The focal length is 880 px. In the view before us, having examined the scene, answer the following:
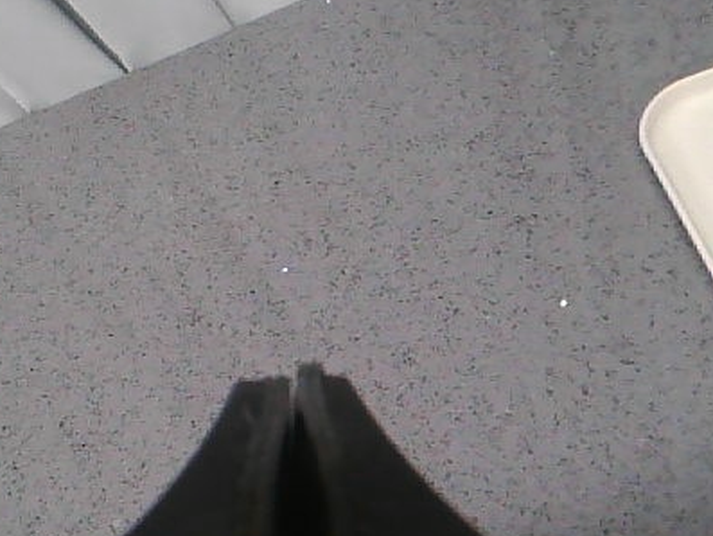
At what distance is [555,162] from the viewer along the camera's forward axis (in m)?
0.49

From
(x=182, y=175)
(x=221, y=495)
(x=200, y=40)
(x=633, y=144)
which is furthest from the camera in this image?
(x=200, y=40)

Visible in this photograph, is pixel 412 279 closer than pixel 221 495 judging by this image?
No

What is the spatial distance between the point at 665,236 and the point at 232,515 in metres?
0.40

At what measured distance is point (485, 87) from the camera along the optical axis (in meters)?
0.53

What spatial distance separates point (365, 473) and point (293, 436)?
2.2 cm

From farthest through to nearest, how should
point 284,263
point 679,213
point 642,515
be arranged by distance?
point 284,263 > point 679,213 > point 642,515

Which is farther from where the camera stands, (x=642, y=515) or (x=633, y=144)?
(x=633, y=144)

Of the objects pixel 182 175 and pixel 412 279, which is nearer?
pixel 412 279

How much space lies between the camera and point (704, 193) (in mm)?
448

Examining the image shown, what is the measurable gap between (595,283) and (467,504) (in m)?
0.12

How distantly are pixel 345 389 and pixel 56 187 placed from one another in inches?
21.44

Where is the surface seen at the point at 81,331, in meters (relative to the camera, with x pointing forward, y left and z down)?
(0.535, 0.169, 0.039)

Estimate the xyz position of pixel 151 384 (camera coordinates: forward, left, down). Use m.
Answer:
(0.500, 0.117, 0.066)

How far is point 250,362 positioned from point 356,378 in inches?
2.52

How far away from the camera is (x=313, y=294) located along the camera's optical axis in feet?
1.62

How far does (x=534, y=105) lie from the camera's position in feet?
1.68

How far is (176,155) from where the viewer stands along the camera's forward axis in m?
0.59

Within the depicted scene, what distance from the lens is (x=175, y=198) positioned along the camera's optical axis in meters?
0.57

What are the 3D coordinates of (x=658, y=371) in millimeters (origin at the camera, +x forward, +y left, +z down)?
(413, -135, 46)

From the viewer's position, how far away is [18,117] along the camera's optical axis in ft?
2.18

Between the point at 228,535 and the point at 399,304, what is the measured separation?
0.40m

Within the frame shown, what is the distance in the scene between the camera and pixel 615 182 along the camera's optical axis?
47.0cm
